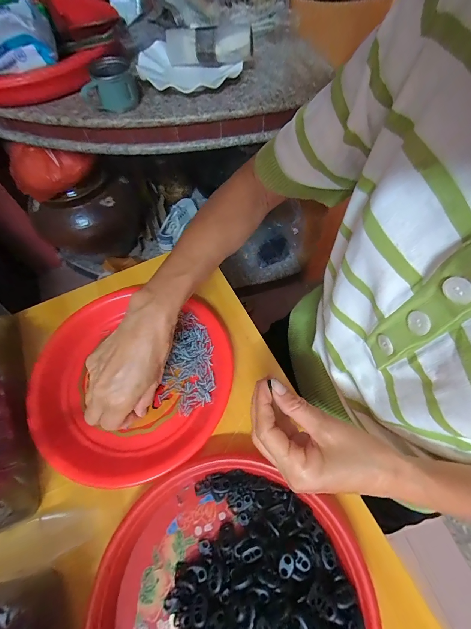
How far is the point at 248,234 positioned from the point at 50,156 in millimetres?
561

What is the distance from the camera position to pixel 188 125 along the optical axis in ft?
1.585

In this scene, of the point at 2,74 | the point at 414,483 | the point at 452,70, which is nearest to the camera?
the point at 452,70

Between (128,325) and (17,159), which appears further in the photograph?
(17,159)

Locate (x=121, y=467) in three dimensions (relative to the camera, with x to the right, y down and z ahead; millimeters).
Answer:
(-119, 159, 307)

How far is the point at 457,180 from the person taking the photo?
17.3cm

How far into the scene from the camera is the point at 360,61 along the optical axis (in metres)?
0.220

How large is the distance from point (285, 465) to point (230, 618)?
138mm

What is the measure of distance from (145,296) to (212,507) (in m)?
0.224

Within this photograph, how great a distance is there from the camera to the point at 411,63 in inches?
7.59

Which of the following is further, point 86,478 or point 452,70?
point 86,478

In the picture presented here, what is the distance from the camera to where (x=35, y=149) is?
0.623 m

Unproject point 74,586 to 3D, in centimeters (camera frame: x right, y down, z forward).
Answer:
(-16.9, 28.5, 31.2)

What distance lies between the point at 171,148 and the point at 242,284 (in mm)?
505

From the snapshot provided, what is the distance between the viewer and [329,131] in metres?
0.255

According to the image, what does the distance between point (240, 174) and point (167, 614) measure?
447 mm

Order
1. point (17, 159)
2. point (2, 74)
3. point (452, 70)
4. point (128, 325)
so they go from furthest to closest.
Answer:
1. point (17, 159)
2. point (2, 74)
3. point (128, 325)
4. point (452, 70)

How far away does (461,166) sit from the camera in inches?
6.75

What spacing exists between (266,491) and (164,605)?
0.432 ft

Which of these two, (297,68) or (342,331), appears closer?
(342,331)

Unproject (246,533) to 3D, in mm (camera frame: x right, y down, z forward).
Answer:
(11, 209, 281)

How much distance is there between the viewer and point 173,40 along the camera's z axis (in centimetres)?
52.5

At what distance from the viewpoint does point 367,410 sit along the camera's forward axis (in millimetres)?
311
